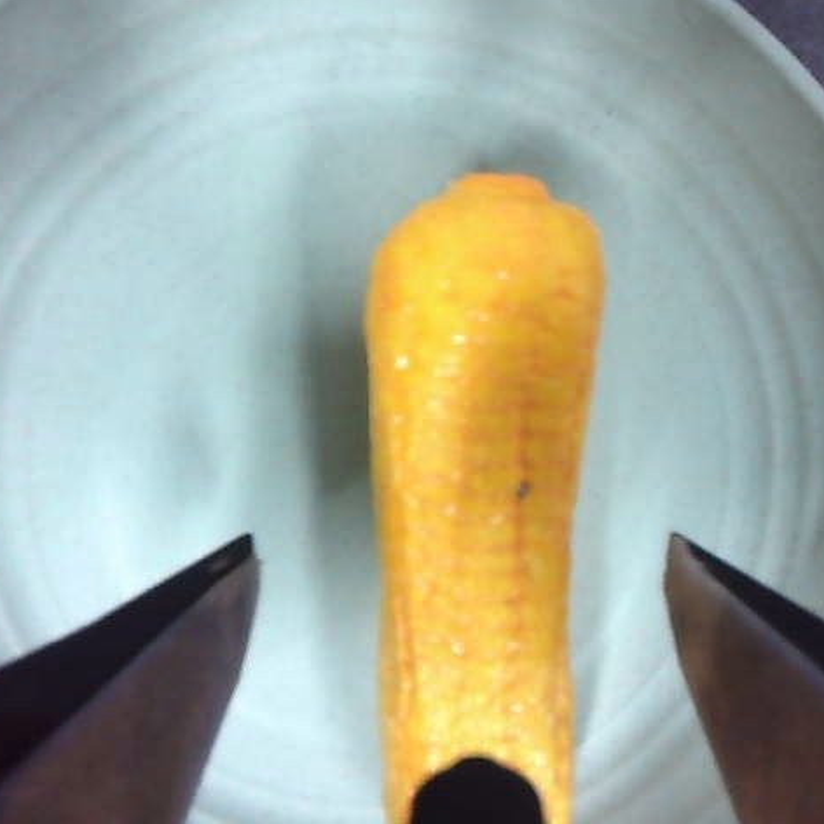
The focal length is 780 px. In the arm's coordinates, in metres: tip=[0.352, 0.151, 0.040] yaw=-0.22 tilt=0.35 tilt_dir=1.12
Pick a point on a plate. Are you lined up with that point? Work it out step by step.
Plate: pixel (154, 178)
Where the gripper would land: (463, 554)
Gap right in the picture ~ -0.057 m
Gap up in the picture ~ 0.067 m
Picture right, in the arm's axes = (cos(yaw), sin(yaw)) = (cos(-0.22), sin(-0.22)) = (0.976, -0.218)
Picture up, in the arm's axes = (-sin(yaw), cos(yaw)) = (0.218, 0.976)
Move = gap right * picture right + gap up * picture up = -0.057 * (0.976, -0.218) + 0.067 * (0.218, 0.976) = (-0.041, 0.078) m
Target = tip + move = (0.352, 0.151) + (-0.041, 0.078) = (0.311, 0.229) m
Distance to move = sqrt((-0.041)**2 + 0.078**2) = 0.088 m
Lined up (within 0.02 m)? 0.088 >= 0.02, so no
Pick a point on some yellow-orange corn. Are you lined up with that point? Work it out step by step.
Yellow-orange corn: pixel (482, 308)
Where the gripper would land: (463, 554)
Gap right in the picture ~ 0.002 m
Gap up in the picture ~ 0.041 m
Picture right, in the arm's axes = (cos(yaw), sin(yaw)) = (cos(-0.22), sin(-0.22)) = (0.976, -0.218)
Picture up, in the arm's axes = (-sin(yaw), cos(yaw)) = (0.218, 0.976)
Move = gap right * picture right + gap up * picture up = 0.002 * (0.976, -0.218) + 0.041 * (0.218, 0.976) = (0.011, 0.040) m
Target = tip + move = (0.352, 0.151) + (0.011, 0.040) = (0.363, 0.191) m
Distance to move = sqrt(0.011**2 + 0.040**2) = 0.041 m
Lined up (within 0.02 m)? 0.041 >= 0.02, so no
